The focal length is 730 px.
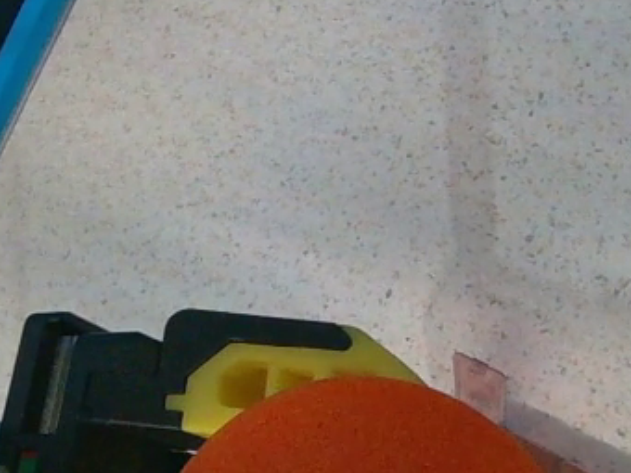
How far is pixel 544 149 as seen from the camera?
1.304 feet

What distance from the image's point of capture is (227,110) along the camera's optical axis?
1.714 feet

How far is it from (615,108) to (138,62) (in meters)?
0.368

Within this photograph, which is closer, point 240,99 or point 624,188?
point 624,188

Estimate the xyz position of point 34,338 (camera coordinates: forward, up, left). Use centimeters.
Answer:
(16.6, -2.3, 6.3)

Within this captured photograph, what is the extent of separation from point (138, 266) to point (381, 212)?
0.188 m

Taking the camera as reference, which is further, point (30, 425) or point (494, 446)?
point (30, 425)

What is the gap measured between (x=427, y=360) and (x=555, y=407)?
7.3 centimetres

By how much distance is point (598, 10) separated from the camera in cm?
40.6

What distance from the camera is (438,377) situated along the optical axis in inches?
15.34

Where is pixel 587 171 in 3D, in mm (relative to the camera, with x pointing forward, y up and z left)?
(382, 35, -146)

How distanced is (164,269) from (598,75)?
305mm

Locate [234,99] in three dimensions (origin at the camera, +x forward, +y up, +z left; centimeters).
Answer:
(52.2, 9.7, 5.6)

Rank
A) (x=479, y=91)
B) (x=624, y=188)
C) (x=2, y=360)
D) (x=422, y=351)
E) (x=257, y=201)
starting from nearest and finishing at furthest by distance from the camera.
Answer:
(x=624, y=188), (x=422, y=351), (x=479, y=91), (x=257, y=201), (x=2, y=360)

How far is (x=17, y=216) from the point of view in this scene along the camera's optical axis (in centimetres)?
60.1

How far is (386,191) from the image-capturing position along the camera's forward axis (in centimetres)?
43.9

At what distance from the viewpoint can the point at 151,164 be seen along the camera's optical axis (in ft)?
1.783

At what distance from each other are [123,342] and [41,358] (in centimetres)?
2.0

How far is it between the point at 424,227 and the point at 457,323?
0.201 feet

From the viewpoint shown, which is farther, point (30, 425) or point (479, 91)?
point (479, 91)

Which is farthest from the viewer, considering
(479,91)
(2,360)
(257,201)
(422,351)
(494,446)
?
(2,360)

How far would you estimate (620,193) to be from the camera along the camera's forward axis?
37.0 centimetres

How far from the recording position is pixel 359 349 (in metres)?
0.152
